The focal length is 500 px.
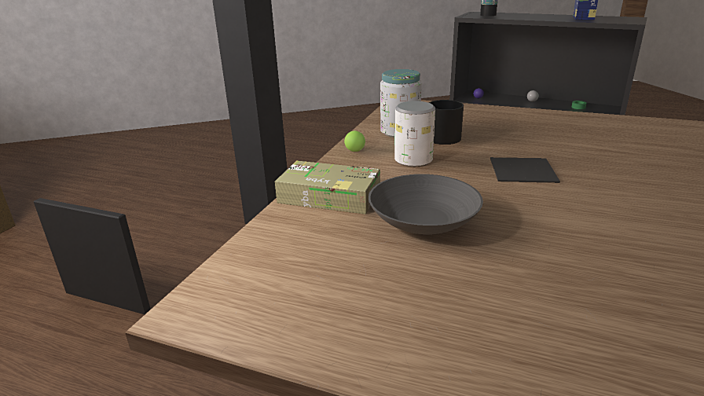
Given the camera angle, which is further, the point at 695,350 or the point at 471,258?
the point at 471,258

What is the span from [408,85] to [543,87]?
1160 millimetres

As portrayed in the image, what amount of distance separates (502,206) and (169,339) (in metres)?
0.528

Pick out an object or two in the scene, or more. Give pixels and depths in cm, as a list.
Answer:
- ball (354, 141): 99.7 cm
- tile (523, 170): 91.1 cm
- mug (448, 122): 102.3 cm
- can (414, 133): 91.1 cm

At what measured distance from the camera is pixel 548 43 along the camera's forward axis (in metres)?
1.904

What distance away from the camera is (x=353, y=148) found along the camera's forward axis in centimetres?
100.4

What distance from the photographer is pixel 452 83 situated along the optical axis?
196.4 cm

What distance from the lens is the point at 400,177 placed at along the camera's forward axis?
2.666 ft

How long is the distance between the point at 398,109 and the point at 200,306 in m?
0.510

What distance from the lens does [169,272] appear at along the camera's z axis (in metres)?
2.116

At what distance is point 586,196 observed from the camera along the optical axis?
2.688 ft

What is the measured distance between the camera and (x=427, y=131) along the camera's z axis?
3.003ft

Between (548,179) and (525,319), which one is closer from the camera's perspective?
(525,319)

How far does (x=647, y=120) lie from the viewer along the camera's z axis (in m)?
1.147

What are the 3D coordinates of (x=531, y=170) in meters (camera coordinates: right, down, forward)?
(0.328, -0.050, 0.907)

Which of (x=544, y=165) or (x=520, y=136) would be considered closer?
(x=544, y=165)

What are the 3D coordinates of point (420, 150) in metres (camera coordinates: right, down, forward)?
(0.128, -0.089, 0.926)

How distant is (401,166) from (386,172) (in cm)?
4.1
